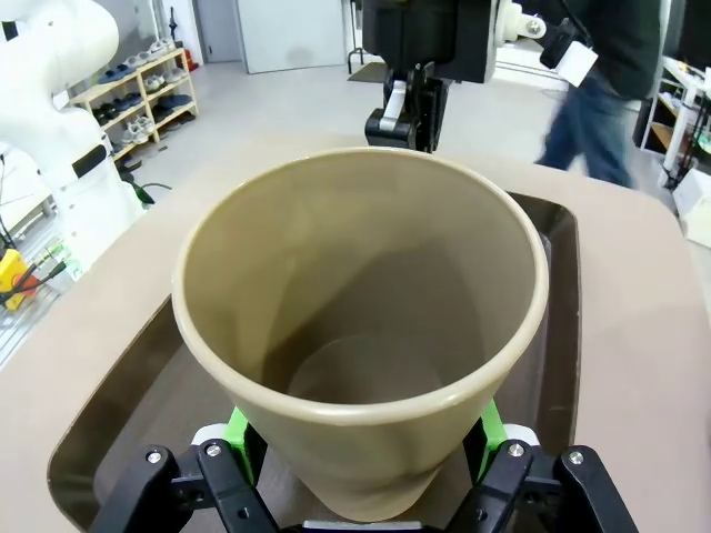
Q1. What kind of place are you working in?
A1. I'm in an indoor lab-like room with robot arms, a table and a shoe rack in the background.

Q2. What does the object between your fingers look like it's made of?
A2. It looks like it's made of smooth plastic.

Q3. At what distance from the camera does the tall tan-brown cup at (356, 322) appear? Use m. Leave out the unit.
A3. 0.16

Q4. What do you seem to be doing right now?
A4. I seem to be gripping a cup and holding it over a tray, perhaps to pick it up or put it down.

